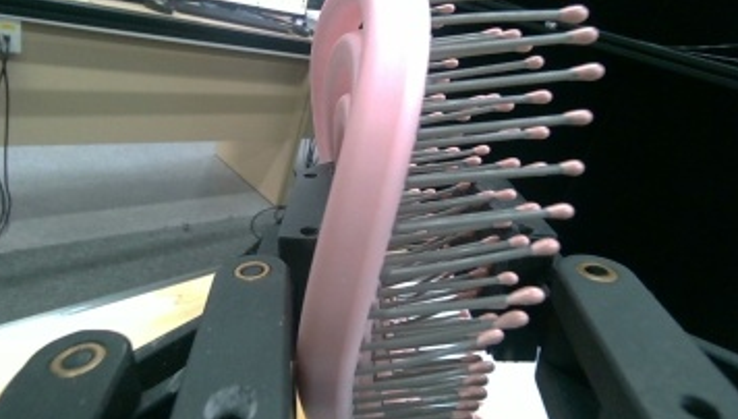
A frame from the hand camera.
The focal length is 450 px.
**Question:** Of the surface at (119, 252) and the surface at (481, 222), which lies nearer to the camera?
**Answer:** The closer one is the surface at (481, 222).

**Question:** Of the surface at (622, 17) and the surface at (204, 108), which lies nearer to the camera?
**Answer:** The closer one is the surface at (622, 17).

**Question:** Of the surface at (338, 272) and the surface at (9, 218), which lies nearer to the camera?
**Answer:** The closer one is the surface at (338, 272).

